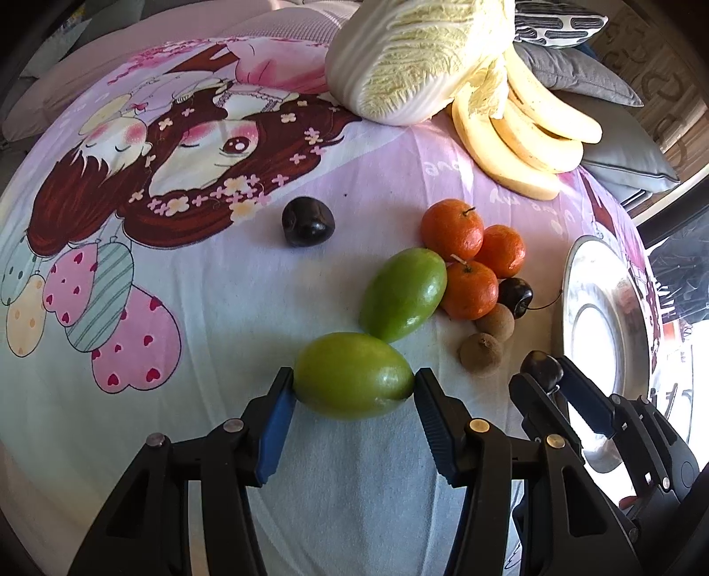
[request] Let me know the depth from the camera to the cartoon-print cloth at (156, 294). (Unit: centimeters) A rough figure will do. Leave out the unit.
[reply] 12
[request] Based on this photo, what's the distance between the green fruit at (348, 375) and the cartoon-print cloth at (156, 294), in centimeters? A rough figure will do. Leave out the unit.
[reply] 12
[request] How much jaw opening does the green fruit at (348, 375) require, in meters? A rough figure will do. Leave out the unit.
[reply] 0.04
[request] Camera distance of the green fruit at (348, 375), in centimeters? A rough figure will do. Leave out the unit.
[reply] 10
